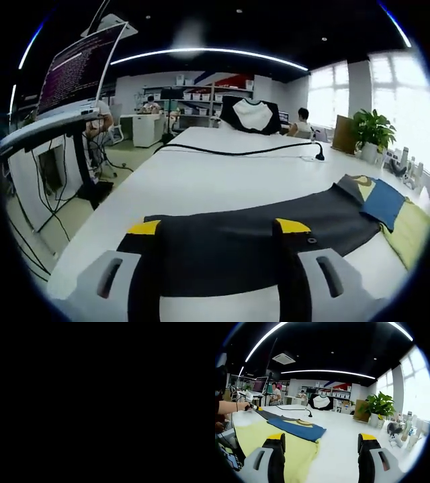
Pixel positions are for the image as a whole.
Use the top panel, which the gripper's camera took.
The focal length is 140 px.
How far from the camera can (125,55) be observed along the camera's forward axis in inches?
100.48

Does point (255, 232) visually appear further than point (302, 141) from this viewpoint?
No

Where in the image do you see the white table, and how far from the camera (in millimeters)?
[202, 181], 221 millimeters

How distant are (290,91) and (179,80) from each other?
13.452 feet

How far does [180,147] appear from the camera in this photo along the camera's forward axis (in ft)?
1.320

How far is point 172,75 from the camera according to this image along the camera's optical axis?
4.446 m

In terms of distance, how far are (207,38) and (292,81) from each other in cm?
345.2

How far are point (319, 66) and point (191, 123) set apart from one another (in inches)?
180.12

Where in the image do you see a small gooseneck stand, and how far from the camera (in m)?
(241, 154), 0.368 m

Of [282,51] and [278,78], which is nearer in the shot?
[282,51]

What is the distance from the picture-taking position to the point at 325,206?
0.162 meters

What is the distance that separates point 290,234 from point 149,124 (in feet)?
10.784

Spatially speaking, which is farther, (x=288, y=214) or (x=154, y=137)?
(x=154, y=137)

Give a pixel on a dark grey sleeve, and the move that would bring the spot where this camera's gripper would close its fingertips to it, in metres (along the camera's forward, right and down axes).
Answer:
[255,228], offset (0.005, 0.039, 0.021)

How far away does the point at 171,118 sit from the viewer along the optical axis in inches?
150.85

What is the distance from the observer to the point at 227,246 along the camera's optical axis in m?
0.108

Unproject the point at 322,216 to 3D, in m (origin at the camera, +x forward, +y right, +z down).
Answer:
(0.140, 0.136, 0.076)

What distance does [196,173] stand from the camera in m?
0.246

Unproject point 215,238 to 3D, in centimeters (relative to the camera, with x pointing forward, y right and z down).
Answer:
(11.6, -0.4, 7.3)

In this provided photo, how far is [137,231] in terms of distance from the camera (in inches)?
3.23
